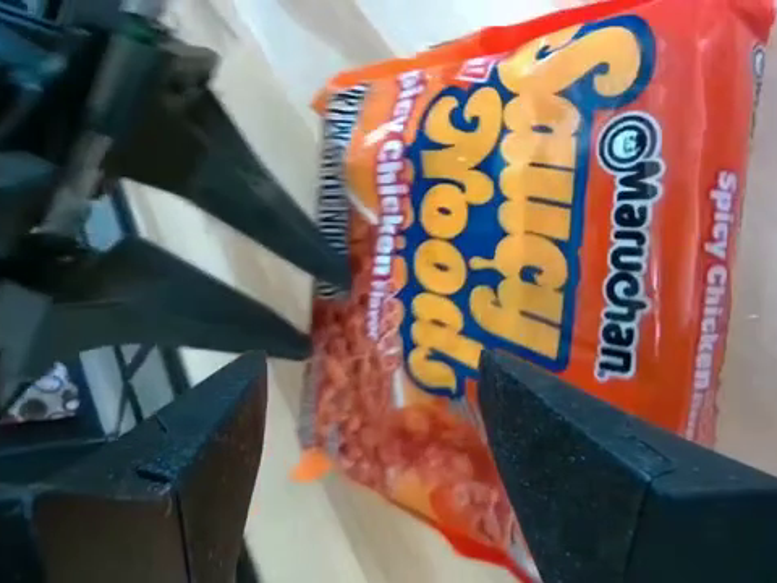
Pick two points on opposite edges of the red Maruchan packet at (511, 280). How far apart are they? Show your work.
Physical size ~ 8.7 cm
Endpoints: (355, 272), (728, 293)
Size in pixels = sqrt((728 - 355)**2 + (293 - 272)**2) = 374 px
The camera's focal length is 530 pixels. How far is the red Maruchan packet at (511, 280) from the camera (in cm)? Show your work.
Depth = focal length * physical size / size in pixels = 530 * 8.7 / 374 = 12.3 cm
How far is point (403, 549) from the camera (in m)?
0.182
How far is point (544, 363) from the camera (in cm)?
11.3
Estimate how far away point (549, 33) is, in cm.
11.4
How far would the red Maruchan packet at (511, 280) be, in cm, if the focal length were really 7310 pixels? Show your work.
Depth = focal length * physical size / size in pixels = 7310 * 8.7 / 374 = 170.0 cm
